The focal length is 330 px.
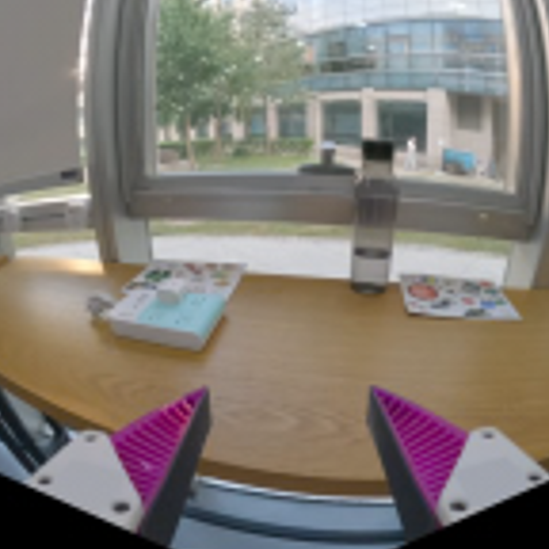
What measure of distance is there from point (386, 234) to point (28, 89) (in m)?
0.765

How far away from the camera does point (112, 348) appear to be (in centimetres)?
36.3

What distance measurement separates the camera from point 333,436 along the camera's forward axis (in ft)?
0.838

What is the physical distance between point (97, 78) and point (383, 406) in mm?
638

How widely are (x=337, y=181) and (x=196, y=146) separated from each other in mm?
285

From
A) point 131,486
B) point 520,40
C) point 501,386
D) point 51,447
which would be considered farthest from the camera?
point 51,447

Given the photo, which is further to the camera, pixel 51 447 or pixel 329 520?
pixel 51 447

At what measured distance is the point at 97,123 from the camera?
1.623ft

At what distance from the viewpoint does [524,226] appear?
474mm

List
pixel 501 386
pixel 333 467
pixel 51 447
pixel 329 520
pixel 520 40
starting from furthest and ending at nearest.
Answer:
pixel 51 447, pixel 329 520, pixel 520 40, pixel 501 386, pixel 333 467

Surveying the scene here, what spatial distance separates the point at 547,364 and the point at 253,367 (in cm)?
36.1

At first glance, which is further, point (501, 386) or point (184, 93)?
point (184, 93)

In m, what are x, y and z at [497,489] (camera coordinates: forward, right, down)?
(0.059, 0.060, 0.060)

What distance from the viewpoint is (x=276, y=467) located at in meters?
0.228

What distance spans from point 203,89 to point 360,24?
32.1 centimetres

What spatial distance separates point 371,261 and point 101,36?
0.613m

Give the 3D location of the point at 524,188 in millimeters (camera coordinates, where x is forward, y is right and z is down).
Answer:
(469, 458, -153)

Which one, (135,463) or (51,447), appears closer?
(135,463)

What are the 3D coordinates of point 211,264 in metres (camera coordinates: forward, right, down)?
(0.581, -0.111, -0.016)

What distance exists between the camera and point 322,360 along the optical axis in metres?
0.352

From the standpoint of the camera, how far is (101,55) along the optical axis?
442 millimetres

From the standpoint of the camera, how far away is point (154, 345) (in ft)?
1.229

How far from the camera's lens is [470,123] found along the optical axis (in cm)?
48.4
